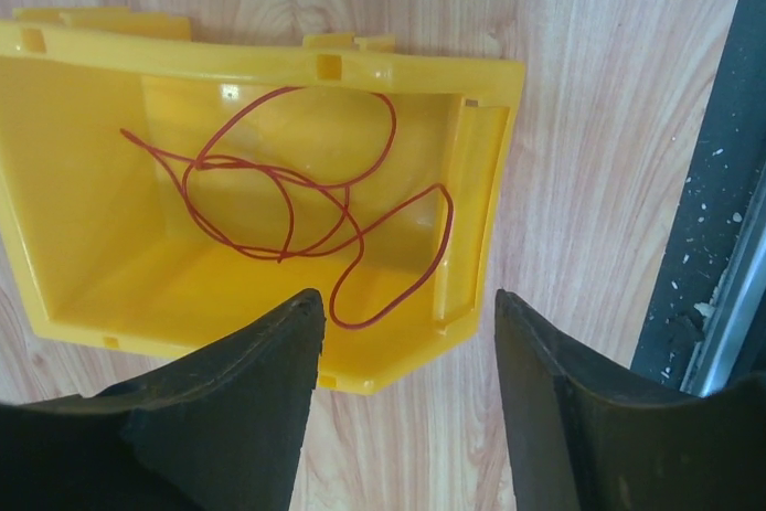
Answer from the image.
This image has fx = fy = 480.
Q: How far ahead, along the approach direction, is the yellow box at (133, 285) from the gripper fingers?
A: 3.8 centimeters
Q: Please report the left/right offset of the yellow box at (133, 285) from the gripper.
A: left by 12.4 centimeters
